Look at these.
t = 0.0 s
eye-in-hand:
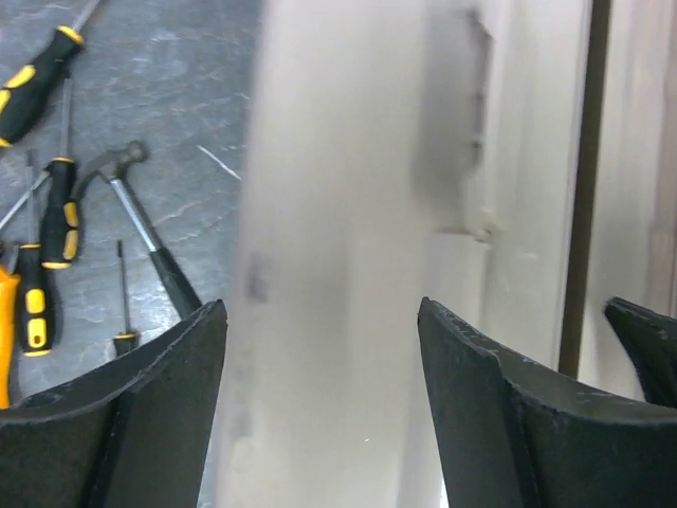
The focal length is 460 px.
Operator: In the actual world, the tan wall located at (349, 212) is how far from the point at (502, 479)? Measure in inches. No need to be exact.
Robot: 5 in
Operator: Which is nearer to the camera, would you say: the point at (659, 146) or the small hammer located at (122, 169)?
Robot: The point at (659, 146)
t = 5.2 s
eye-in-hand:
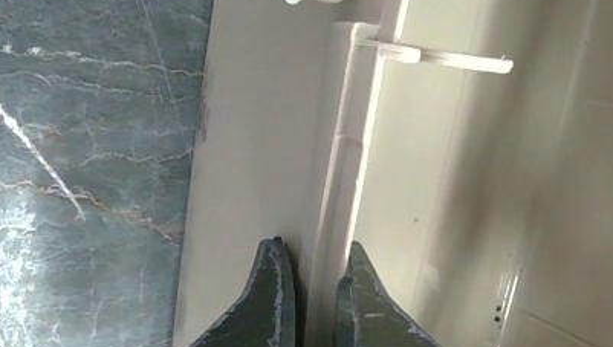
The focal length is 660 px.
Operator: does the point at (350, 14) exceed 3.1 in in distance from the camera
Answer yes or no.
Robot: Yes
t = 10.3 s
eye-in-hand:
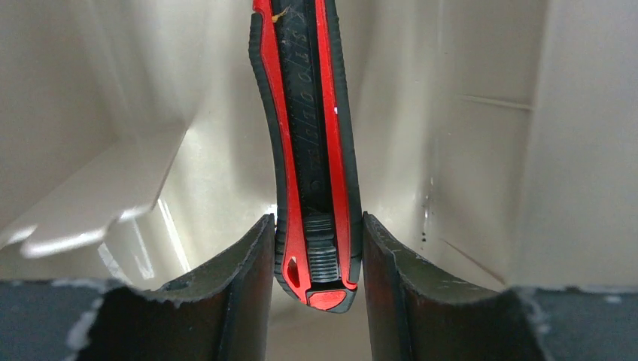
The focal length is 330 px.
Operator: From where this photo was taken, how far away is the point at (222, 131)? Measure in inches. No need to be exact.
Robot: 7 in
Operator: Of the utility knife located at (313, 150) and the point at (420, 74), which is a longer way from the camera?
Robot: The point at (420, 74)
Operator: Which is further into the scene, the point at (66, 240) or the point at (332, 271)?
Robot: The point at (332, 271)
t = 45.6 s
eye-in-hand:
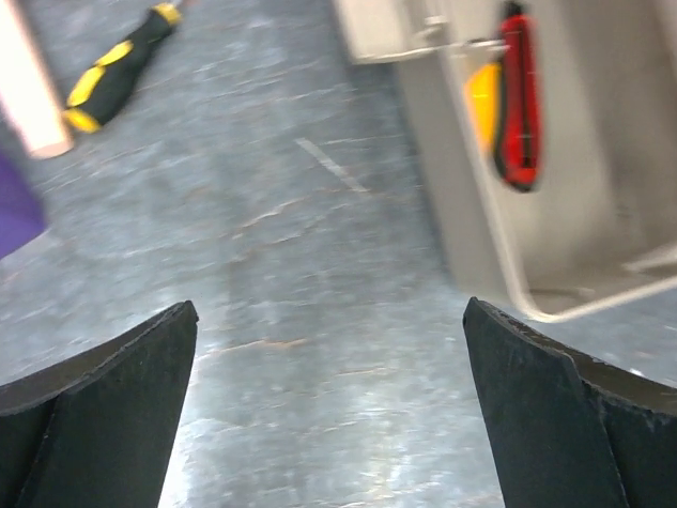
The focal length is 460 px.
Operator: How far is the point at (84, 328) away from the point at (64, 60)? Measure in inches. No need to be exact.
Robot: 7 in
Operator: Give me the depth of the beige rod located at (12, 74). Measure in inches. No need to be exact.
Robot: 11 in
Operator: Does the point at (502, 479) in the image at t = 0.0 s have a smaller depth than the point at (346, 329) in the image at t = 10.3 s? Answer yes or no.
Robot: Yes
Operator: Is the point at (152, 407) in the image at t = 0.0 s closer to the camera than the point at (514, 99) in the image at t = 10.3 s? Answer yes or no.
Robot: Yes
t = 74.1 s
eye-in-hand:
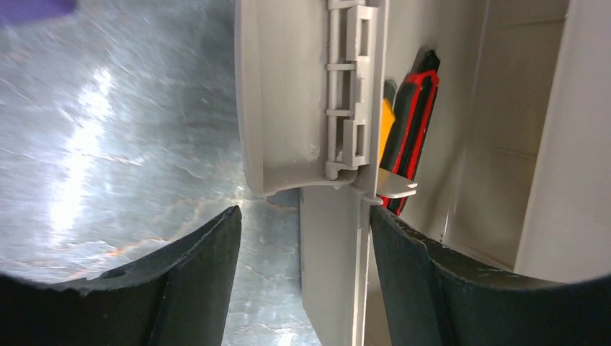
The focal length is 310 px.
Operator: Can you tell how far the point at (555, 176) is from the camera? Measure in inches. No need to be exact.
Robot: 6 in
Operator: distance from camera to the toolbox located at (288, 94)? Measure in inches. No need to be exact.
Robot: 5 in
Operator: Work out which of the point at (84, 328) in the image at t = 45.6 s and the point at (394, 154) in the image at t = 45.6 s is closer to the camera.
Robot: The point at (84, 328) in the image at t = 45.6 s
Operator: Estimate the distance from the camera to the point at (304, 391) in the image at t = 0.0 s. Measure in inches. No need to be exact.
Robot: 8 in
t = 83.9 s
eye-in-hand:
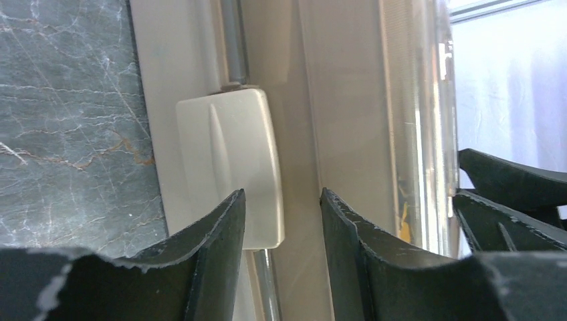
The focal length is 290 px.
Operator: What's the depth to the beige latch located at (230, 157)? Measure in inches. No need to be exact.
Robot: 6 in
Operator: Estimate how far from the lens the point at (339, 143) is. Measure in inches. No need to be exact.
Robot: 6 in
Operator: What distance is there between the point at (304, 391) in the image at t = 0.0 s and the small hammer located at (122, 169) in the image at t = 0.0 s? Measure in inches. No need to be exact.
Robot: 10 in
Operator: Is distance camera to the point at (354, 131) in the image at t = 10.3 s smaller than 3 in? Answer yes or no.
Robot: No
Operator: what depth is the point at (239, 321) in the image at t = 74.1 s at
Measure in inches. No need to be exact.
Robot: 11 in
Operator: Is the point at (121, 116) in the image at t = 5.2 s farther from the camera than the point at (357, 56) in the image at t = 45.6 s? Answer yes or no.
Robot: No
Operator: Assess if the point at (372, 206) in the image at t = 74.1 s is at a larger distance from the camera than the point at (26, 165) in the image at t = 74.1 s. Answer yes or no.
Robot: No
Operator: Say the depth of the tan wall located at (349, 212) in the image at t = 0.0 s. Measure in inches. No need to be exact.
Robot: 8 in
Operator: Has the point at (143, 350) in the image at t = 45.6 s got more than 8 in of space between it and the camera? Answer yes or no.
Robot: No
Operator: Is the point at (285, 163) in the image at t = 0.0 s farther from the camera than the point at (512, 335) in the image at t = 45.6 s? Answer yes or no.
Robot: Yes
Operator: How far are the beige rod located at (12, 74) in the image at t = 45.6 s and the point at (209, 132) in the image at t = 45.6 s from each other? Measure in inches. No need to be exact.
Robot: 5 in
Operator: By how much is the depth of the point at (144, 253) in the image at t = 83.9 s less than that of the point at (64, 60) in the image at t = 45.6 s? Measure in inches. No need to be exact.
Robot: 10 in
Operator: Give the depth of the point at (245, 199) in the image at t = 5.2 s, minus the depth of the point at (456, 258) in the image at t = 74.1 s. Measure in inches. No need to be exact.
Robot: 3 in
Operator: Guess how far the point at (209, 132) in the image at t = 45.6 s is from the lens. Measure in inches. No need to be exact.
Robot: 13 in
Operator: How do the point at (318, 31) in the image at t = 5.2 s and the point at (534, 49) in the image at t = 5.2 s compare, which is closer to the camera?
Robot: The point at (318, 31) in the image at t = 5.2 s
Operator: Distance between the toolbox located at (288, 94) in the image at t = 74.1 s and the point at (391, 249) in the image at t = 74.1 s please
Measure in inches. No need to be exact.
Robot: 3 in
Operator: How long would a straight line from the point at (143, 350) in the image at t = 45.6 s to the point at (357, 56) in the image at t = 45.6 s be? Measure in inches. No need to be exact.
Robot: 8 in
